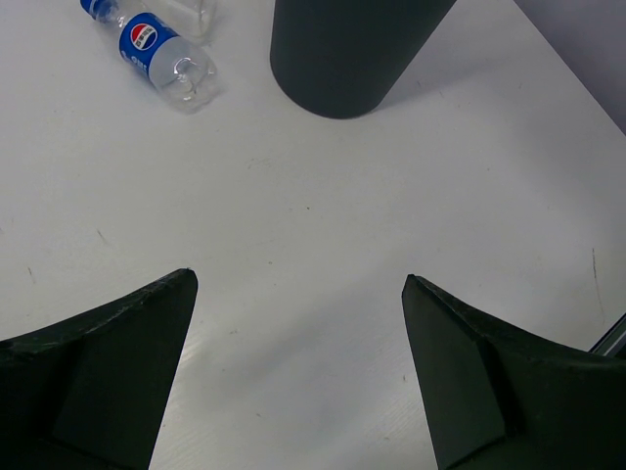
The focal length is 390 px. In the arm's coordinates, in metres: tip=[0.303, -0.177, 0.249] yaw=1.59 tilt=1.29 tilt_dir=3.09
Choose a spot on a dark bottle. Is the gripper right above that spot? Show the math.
Dark bottle: at (339, 54)
Going straight down, the gripper lands at: (245, 349)
Offset right in the picture ≈ 0.060 m
Offset up in the picture ≈ 0.267 m
Picture right, in the arm's axes = (cos(yaw), sin(yaw)) = (cos(1.59), sin(1.59)) = (-0.019, 1.000)
Picture up, in the arm's axes = (-sin(yaw), cos(yaw)) = (-1.000, -0.019)
Move = offset right × picture right + offset up × picture up = 0.060 × (-0.019, 1.000) + 0.267 × (-1.000, -0.019) = (-0.268, 0.055) m
Target = tip + move = (0.303, -0.177) + (-0.268, 0.055) = (0.035, -0.122) m
Distance to move = √((-0.268)² + 0.055²) = 0.274 m
Lined up (within 0.02 m)? 0.274 ≥ 0.02, so no
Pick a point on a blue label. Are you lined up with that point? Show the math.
Blue label: at (144, 33)
Going straight down, the gripper lands at: (245, 349)
Offset right in the picture ≈ -0.128 m
Offset up in the picture ≈ 0.289 m
Picture right, in the arm's axes = (cos(yaw), sin(yaw)) = (cos(1.59), sin(1.59)) = (-0.019, 1.000)
Picture up, in the arm's axes = (-sin(yaw), cos(yaw)) = (-1.000, -0.019)
Move = offset right × picture right + offset up × picture up = -0.128 × (-0.019, 1.000) + 0.289 × (-1.000, -0.019) = (-0.287, -0.133) m
Target = tip + move = (0.303, -0.177) + (-0.287, -0.133) = (0.016, -0.310) m
Distance to move = √((-0.287)² + (-0.133)²) = 0.316 m
Lined up (within 0.02 m)? 0.316 ≥ 0.02, so no
